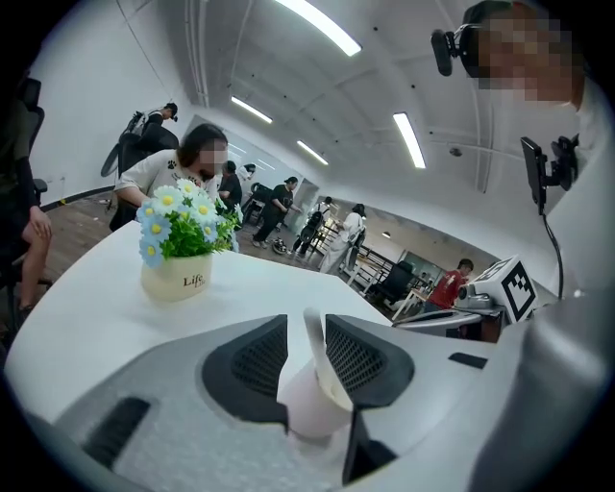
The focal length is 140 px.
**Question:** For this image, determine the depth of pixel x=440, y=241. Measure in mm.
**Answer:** ~3627 millimetres

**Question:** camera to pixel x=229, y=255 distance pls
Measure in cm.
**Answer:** ~41.3 centimetres

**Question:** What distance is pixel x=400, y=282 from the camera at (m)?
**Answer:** ~2.765 metres

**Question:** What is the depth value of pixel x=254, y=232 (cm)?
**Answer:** ~364.1 centimetres

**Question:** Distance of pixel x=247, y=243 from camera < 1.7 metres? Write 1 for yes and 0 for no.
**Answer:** 0

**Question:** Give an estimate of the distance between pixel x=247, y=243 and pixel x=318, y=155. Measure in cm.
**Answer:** ~357.7 centimetres

